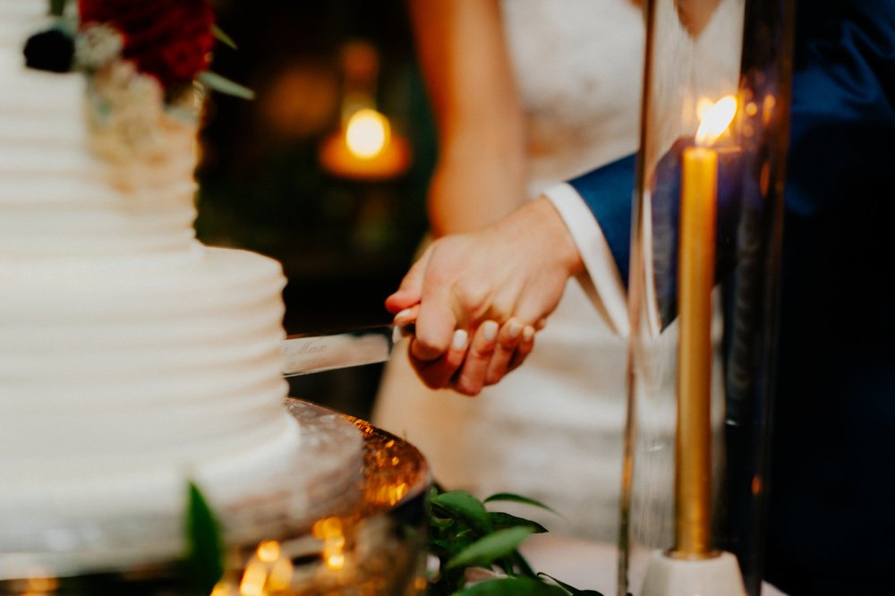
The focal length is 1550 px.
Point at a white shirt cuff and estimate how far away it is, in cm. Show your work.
Location: (593, 258)
Opposite edges: (561, 184), (626, 335)
Apparent size = √((626 − 561)² + (335 − 184)²) = 164 px
Physical size ≈ 11.6 cm
Depth = focal length × physical size / apparent size = 1550 × 11.6 / 164 = 109.6 cm
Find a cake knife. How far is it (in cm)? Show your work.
Location: (340, 348)
Opposite edges: (283, 359), (413, 333)
Apparent size = √((413 − 283)² + (359 − 333)²) = 133 px
Physical size ≈ 8.2 cm
Depth = focal length × physical size / apparent size = 1550 × 8.2 / 133 = 95.6 cm
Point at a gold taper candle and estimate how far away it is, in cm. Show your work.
Location: (695, 336)
Opposite edges: (688, 554), (717, 103)
Apparent size = √((717 − 688)² + (554 − 103)²) = 452 px
Physical size ≈ 22.4 cm
Depth = focal length × physical size / apparent size = 1550 × 22.4 / 452 = 76.8 cm
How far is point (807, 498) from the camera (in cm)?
118.8
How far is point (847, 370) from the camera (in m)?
1.184
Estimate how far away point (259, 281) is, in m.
0.800
